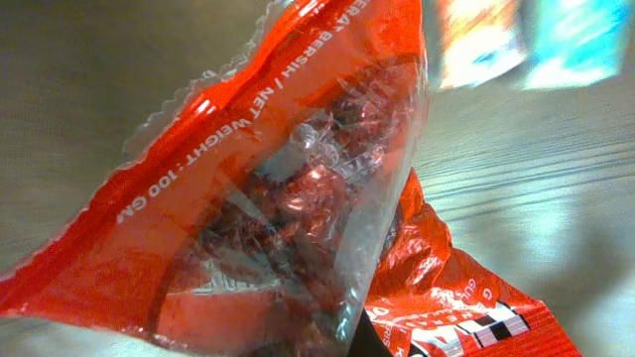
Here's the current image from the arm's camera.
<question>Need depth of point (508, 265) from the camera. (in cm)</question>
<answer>27.1 centimeters</answer>
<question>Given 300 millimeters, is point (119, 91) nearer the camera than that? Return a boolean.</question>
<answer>True</answer>
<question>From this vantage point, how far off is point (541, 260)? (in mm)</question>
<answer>274 millimeters</answer>
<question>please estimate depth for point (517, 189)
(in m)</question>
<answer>0.256 meters</answer>
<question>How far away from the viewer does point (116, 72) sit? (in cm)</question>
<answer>20.4 centimeters</answer>
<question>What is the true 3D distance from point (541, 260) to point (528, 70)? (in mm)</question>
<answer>159 millimeters</answer>
